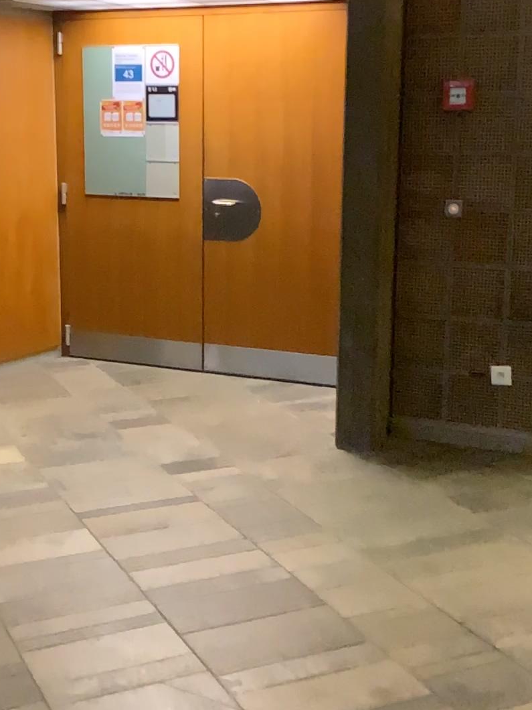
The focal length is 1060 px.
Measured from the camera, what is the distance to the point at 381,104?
15.5 feet

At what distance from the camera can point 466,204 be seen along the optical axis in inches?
189

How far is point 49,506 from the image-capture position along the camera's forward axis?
408cm

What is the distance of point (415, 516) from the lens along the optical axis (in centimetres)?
410

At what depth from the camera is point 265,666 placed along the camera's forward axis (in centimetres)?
298

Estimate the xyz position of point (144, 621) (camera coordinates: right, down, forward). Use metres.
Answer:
(-0.36, 0.79, 3.21)

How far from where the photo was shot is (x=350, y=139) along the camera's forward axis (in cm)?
475

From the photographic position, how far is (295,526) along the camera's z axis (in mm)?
3969

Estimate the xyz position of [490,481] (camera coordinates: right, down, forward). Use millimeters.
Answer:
(935, 521, 4518)

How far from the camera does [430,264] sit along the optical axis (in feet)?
16.1

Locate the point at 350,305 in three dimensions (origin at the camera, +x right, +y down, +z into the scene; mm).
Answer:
(382, -227, 4840)

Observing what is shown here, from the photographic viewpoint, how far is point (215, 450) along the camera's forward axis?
481 cm
